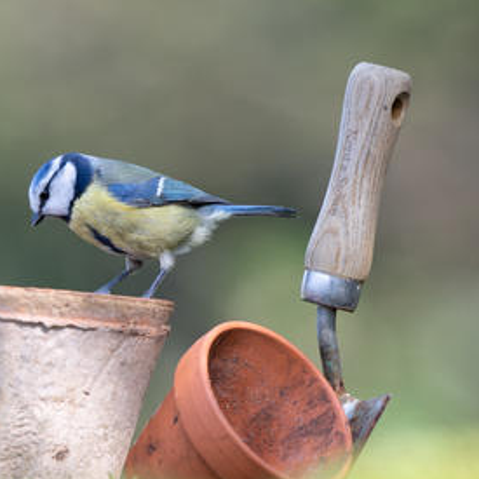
1. Can you measure the upright clay pot at <18, 380> to the garden trowel at <354, 220>, in millimeters? Roughly is fine. Say it as you would aloud.
one hundred fifty-six millimetres
2. Checking: how far is the upright clay pot at <18, 380> from my camera right now, in millimeters? Roughly is fine. Say it as you would aloud.
four hundred seventeen millimetres
